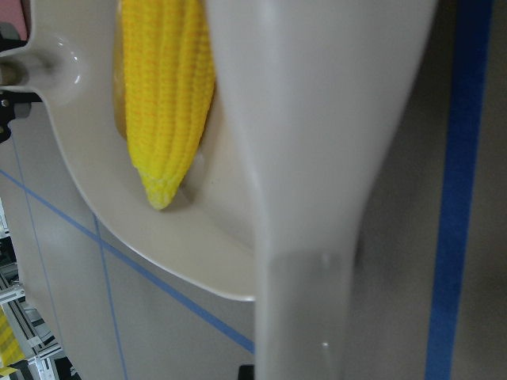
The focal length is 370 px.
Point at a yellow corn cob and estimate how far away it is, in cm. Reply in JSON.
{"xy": [168, 62], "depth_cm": 17.3}
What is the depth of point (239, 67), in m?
0.136
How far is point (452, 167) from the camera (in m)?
0.129
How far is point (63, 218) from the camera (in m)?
0.561
